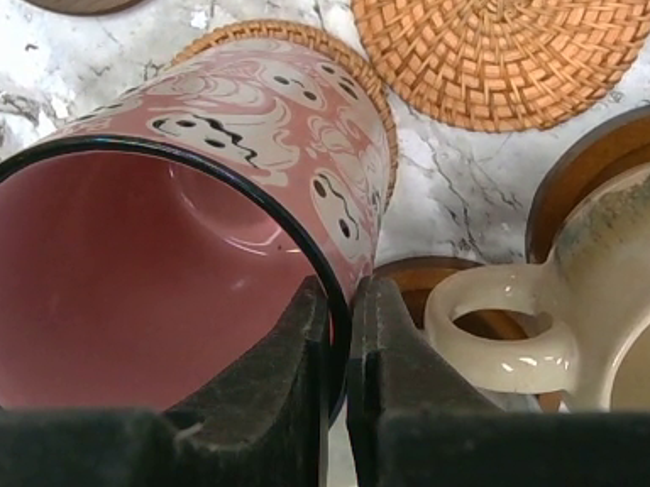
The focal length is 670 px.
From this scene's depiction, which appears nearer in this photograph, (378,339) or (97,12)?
(378,339)

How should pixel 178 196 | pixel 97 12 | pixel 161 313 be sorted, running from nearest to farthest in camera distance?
pixel 161 313, pixel 178 196, pixel 97 12

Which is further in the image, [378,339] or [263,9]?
[263,9]

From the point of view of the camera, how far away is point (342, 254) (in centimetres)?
13.3

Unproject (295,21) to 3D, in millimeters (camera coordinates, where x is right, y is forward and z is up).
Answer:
(-11, 239, 81)

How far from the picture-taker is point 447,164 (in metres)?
0.254

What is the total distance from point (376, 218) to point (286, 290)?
2.07 inches

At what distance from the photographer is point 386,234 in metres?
0.269

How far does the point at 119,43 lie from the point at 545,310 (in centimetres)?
18.1

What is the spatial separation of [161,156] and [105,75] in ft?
0.507

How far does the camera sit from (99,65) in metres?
0.256

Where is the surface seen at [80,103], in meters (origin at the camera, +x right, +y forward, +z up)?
(-0.095, 0.263, 0.054)

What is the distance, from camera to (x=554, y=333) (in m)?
0.189

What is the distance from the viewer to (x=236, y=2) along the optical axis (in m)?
0.239

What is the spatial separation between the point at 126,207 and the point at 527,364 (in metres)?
0.123

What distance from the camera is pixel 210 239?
22.3 centimetres

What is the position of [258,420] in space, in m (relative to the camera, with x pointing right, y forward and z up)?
(-0.007, 0.074, -0.019)

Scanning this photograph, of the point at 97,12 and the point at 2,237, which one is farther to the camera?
the point at 97,12

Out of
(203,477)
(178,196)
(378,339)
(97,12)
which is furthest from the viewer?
(97,12)

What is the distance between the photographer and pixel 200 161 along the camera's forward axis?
4.75 inches

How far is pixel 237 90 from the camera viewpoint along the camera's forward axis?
0.152m

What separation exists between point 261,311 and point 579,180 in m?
0.126
